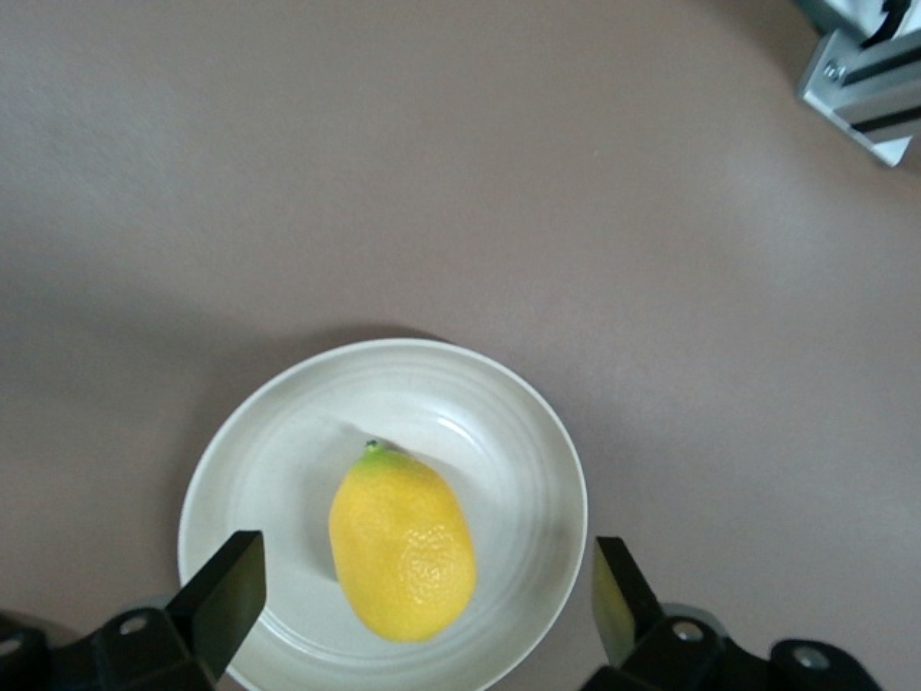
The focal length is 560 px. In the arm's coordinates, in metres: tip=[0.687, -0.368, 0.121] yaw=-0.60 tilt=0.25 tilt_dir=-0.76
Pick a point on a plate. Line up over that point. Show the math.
Plate: at (490, 411)
Spot straight below the gripper: (396, 473)
Error right in the image ≈ 0.051 m
Error up in the image ≈ 0.017 m
Image right, in the arm's axes = (cos(yaw), sin(yaw)) = (cos(-0.60), sin(-0.60)) = (0.825, -0.565)
Image up, in the arm's axes = (-sin(yaw), cos(yaw)) = (0.565, 0.825)
Move = error right × image right + error up × image up = 0.051 × (0.825, -0.565) + 0.017 × (0.565, 0.825) = (0.052, -0.015) m
Goal = tip + move = (0.687, -0.368) + (0.052, -0.015) = (0.739, -0.383) m
Distance to move = √(0.052² + (-0.015)²) = 0.054 m
Lined up before moving (within 0.02 m)? 0.054 ≥ 0.02, so no
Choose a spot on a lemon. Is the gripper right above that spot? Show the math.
Lemon: at (405, 540)
Spot straight below the gripper: (396, 473)
Error right in the image ≈ 0.000 m
Error up in the image ≈ -0.023 m
Image right, in the arm's axes = (cos(yaw), sin(yaw)) = (cos(-0.60), sin(-0.60)) = (0.825, -0.565)
Image up, in the arm's axes = (-sin(yaw), cos(yaw)) = (0.565, 0.825)
Move = error right × image right + error up × image up = 0.000 × (0.825, -0.565) + (-0.023) × (0.565, 0.825) = (-0.013, -0.019) m
Goal = tip + move = (0.687, -0.368) + (-0.013, -0.019) = (0.674, -0.387) m
Distance to move = √((-0.013)² + (-0.019)²) = 0.023 m
Lined up (within 0.02 m)? 0.023 ≥ 0.02, so no
